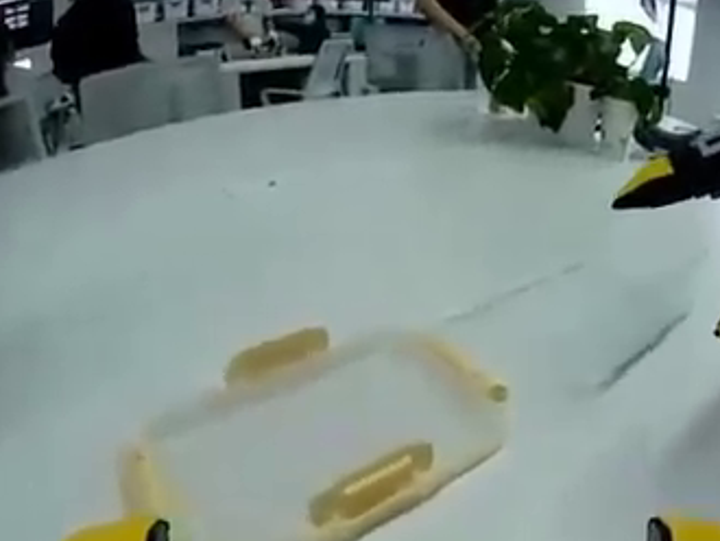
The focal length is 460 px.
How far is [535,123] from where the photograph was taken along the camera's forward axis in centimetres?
96.1

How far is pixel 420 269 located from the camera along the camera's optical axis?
1.231ft

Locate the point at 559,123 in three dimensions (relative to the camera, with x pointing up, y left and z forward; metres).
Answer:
(0.291, -0.372, 0.800)

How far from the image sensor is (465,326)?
0.306 meters

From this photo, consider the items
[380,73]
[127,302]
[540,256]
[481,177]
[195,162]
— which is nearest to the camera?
[127,302]

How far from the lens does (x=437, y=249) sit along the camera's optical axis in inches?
15.99

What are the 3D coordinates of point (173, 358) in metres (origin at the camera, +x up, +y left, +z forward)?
(-0.054, 0.123, 0.281)

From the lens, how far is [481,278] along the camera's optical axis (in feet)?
1.184

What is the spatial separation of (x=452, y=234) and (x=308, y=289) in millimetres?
159

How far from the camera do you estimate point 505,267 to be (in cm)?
37.7

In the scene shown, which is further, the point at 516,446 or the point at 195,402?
the point at 195,402

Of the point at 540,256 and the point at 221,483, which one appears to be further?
the point at 540,256

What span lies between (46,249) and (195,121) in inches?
25.85

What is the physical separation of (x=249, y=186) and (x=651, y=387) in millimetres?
490

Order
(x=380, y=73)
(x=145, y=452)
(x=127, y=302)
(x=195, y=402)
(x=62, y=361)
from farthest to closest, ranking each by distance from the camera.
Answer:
(x=380, y=73)
(x=127, y=302)
(x=62, y=361)
(x=195, y=402)
(x=145, y=452)

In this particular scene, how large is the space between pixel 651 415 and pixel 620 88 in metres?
0.726

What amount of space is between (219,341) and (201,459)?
98mm

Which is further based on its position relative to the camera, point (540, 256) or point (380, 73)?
point (380, 73)

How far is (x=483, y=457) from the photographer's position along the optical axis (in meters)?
0.209

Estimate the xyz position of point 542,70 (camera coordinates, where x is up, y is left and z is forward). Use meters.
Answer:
(0.376, -0.320, 0.750)

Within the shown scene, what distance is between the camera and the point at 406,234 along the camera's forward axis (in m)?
0.434

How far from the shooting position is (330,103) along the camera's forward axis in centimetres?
111.5

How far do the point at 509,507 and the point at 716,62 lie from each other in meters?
5.956
